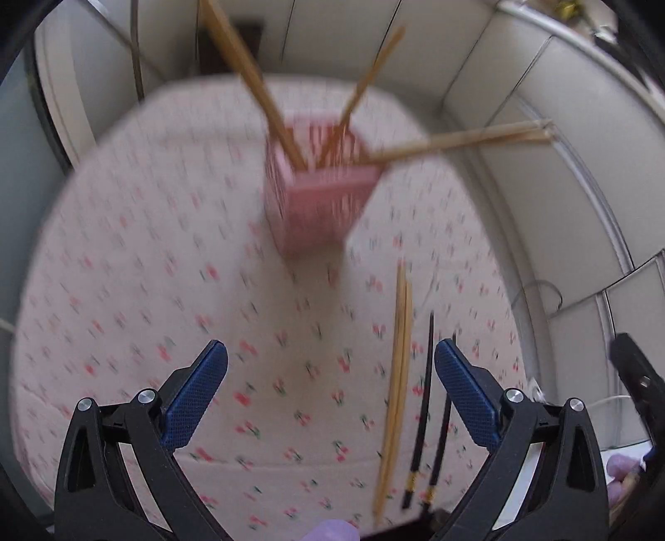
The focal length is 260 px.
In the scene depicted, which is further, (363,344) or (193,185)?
(193,185)

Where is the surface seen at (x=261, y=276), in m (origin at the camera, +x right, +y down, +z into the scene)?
(-0.063, 0.004, 0.225)

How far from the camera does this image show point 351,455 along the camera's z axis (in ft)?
0.577

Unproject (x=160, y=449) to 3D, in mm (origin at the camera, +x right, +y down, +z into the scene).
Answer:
(-44, 45, 42)

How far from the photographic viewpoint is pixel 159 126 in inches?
10.83

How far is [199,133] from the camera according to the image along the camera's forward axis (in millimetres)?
278

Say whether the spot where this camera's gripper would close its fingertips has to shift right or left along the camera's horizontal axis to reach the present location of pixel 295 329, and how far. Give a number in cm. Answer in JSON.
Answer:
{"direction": "left", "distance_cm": 3.1}

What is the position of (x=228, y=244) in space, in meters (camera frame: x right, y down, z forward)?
(-0.099, -0.027, 0.230)

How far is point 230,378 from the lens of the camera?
0.597 ft

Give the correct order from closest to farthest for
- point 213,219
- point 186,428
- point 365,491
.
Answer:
point 186,428 < point 365,491 < point 213,219

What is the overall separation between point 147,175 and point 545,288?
0.938m

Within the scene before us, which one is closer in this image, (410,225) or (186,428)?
(186,428)

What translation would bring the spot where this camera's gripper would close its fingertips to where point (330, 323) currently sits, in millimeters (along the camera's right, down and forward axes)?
(-2, 10, 92)

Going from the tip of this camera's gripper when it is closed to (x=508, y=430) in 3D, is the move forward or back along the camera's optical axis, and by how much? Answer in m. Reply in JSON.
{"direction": "back", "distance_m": 0.082}

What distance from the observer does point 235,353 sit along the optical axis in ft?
0.628

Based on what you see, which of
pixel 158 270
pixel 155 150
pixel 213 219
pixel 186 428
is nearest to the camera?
pixel 186 428

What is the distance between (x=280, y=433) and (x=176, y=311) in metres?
0.134

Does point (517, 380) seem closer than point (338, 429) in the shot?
No

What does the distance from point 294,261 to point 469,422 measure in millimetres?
199

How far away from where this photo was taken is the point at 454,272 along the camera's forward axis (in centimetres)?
28.1

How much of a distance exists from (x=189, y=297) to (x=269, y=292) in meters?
0.073

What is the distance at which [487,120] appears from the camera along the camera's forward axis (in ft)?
2.471

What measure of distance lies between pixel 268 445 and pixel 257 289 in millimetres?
135

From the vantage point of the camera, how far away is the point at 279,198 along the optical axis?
18.1cm

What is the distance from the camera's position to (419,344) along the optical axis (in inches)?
9.20

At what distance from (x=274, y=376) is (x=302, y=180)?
15.0cm

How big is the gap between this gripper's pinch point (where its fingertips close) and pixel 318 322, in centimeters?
9.1
